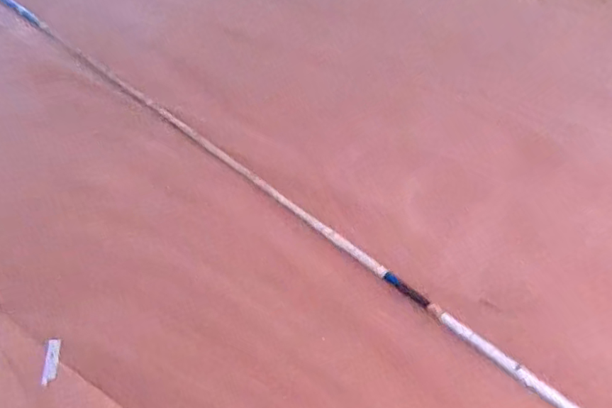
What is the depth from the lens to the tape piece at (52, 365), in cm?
53.5
